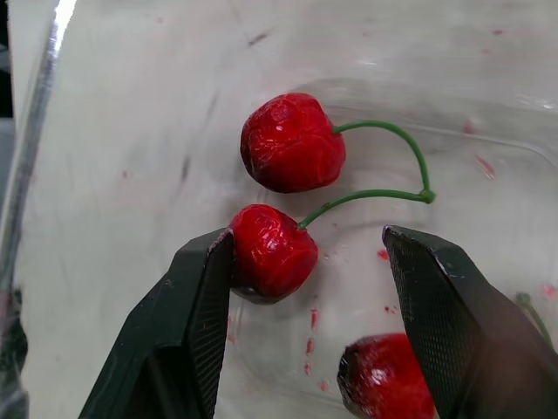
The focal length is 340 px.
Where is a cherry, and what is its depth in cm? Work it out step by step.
Position in the image: (272, 251)
Endpoints: (232, 232), (305, 280)
Size in pixels = sqrt((305 - 232)^2 + (280 - 232)^2) = 87 px
True size ≈ 2.8 cm
Depth = focal length * true size / size in pixels = 340 * 2.8 / 87 = 10.9 cm
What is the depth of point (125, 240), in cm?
13.0
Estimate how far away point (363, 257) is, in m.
0.11
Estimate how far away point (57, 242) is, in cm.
13.6
